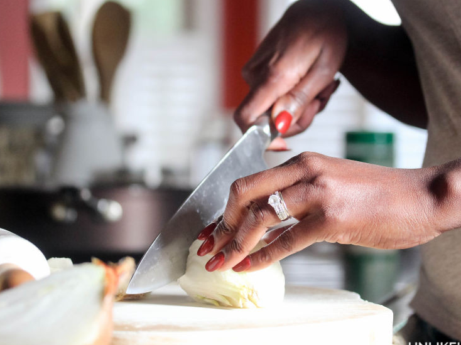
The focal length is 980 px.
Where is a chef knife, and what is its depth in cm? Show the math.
Location: (201, 210)
Opposite edges: (134, 293), (269, 120)
Apparent size = √((269 - 134)² + (293 - 120)²) = 219 px
Real size ≈ 16.8 cm
Depth = focal length × real size / apparent size = 980 × 16.8 / 219 = 75.2 cm
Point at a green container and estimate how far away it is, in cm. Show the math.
Location: (362, 260)
Opposite edges: (371, 132), (372, 302)
Apparent size = √((372 - 371)² + (302 - 132)²) = 170 px
Real size ≈ 20.8 cm
Depth = focal length × real size / apparent size = 980 × 20.8 / 170 = 119.9 cm
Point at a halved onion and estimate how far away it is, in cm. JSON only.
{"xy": [44, 323], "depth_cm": 49.0}
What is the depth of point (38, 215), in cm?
125.4
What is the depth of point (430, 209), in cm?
62.0
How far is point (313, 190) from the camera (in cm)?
61.2
